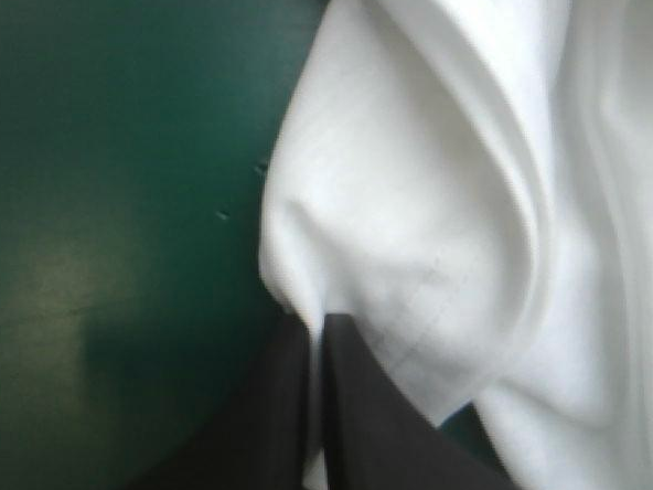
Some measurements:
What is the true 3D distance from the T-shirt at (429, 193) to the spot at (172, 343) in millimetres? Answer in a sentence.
The distance of the T-shirt at (429, 193) from the spot at (172, 343) is about 63 mm.
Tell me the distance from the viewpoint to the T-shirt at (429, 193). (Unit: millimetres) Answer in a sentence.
Judging by eye, the T-shirt at (429, 193) is 115 mm from the camera.
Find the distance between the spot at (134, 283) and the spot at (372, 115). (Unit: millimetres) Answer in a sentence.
The distance separating the spot at (134, 283) and the spot at (372, 115) is roughly 61 mm.
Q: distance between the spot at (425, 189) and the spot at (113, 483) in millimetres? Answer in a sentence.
Between the spot at (425, 189) and the spot at (113, 483), the distance is 93 mm.
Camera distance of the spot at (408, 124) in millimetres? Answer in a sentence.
The camera sees the spot at (408, 124) at a depth of 112 mm.
